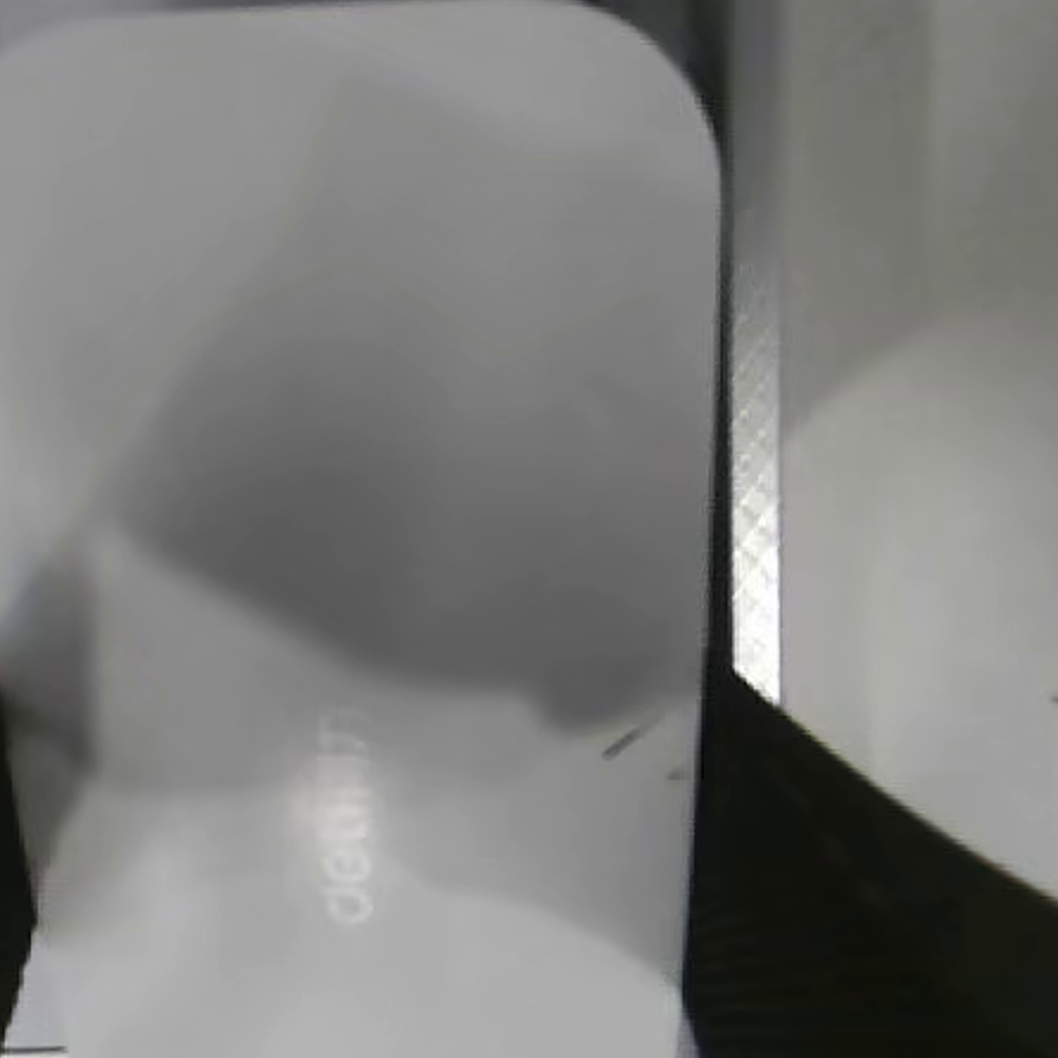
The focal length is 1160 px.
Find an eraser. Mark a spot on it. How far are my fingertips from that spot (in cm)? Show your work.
Where the fingertips would meet: pixel (348, 714), depth ≈ 12.1 cm
Eraser: pixel (355, 419), depth ≈ 9.1 cm
Forward = object depth - fingertip depth = 9.1 - 12.1 = -3.0 cm
Right of the fingertips ≈ 0.1 cm
Down from the fingertips ≈ -2.9 cm
Total distance = √(forward² + right² + down²) = √((-3.0)² + 0.1² + (-2.9)²) = 4.2 cm
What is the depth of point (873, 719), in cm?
14.7
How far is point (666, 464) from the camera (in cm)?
9.2
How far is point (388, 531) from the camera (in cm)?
9.3
